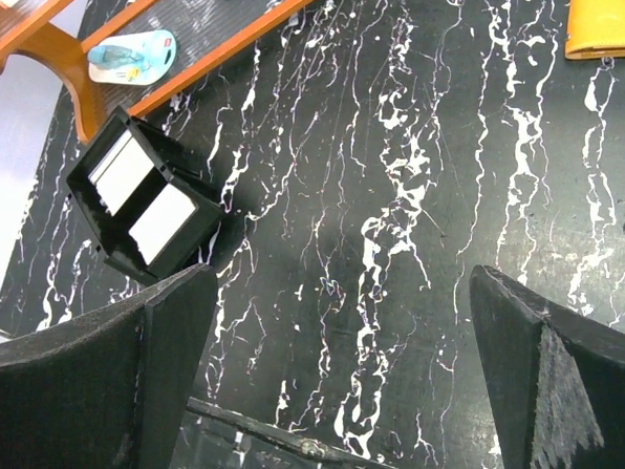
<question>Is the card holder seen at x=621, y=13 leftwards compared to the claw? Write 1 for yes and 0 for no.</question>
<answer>0</answer>
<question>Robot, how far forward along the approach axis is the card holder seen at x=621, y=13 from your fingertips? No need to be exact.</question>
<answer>0.29 metres</answer>
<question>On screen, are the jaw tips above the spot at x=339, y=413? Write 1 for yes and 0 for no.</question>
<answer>1</answer>
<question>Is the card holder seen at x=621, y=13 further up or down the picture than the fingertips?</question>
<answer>up</answer>
